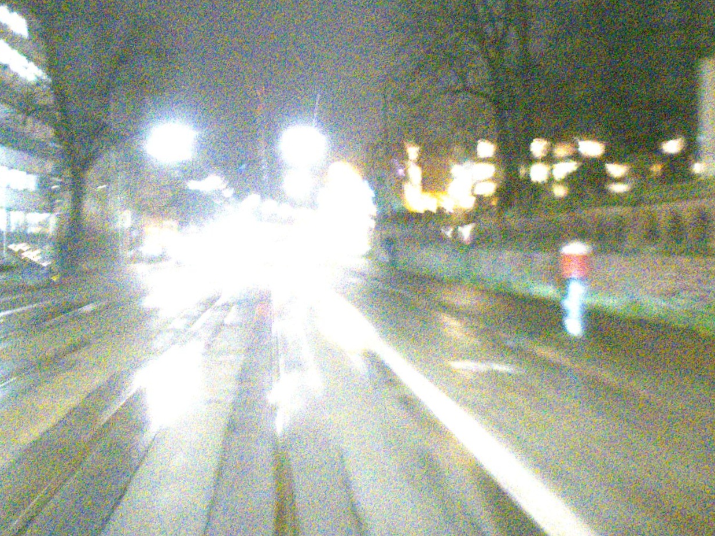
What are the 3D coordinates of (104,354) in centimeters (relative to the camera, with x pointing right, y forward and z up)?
(-340, 1238, -111)

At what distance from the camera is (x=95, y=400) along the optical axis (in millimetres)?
8888

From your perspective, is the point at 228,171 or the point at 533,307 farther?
the point at 228,171

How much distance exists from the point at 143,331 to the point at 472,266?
58.4 feet

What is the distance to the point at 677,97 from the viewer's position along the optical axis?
28.0 m

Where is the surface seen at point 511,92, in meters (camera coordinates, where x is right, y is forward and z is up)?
(5.83, 35.72, 6.36)

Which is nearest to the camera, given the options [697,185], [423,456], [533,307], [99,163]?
[423,456]

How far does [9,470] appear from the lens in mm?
6232

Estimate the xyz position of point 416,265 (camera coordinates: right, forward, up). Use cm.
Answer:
(272, 4385, 14)

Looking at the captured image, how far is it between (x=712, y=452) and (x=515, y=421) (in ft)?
5.12

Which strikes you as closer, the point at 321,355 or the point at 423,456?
the point at 423,456

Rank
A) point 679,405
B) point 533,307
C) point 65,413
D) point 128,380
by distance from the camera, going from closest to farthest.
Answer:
point 65,413
point 679,405
point 128,380
point 533,307

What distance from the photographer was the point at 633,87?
38.0 metres

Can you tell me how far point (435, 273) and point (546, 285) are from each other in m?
15.3

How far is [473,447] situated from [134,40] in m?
38.9

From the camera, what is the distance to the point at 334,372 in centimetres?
1095

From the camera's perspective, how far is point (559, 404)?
9.17 metres

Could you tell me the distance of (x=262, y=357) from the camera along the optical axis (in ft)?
38.7

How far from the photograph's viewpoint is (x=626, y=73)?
38.6 metres

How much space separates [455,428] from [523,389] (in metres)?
2.36

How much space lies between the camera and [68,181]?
42154 millimetres

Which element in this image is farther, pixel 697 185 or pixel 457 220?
pixel 457 220

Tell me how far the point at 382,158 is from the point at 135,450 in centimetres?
5063
